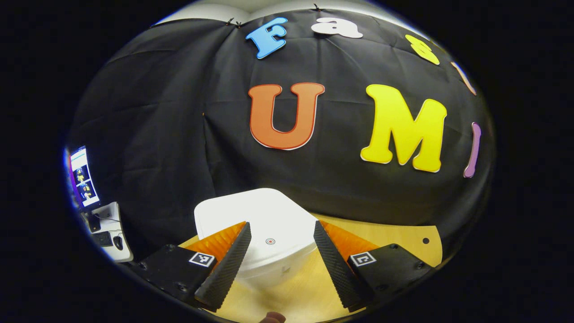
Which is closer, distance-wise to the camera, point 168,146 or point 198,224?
point 198,224

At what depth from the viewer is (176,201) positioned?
614mm

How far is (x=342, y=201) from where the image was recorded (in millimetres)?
503

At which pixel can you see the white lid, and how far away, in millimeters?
(251, 215), 251 millimeters

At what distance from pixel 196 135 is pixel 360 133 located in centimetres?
73.8

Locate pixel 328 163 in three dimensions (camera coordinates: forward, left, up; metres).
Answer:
(0.475, -0.145, 0.005)

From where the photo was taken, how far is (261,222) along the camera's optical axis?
0.234 m

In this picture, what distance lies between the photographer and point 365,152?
1.325 feet

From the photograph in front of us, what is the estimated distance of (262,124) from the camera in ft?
1.756

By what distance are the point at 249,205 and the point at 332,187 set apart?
323mm

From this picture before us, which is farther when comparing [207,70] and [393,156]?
[207,70]

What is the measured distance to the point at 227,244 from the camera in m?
0.096

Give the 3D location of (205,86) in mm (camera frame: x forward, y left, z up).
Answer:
(571, 433, 474)

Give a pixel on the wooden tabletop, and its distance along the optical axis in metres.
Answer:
(385,237), 0.420 metres

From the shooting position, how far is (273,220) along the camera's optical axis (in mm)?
240

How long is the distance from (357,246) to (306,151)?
1.407 ft

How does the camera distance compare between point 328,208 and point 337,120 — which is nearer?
point 337,120

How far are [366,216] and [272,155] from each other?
49.0 centimetres

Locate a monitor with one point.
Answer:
(83, 176)

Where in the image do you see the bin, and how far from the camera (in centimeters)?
(260, 233), 20.3 centimeters

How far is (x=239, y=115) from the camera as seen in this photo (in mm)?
568
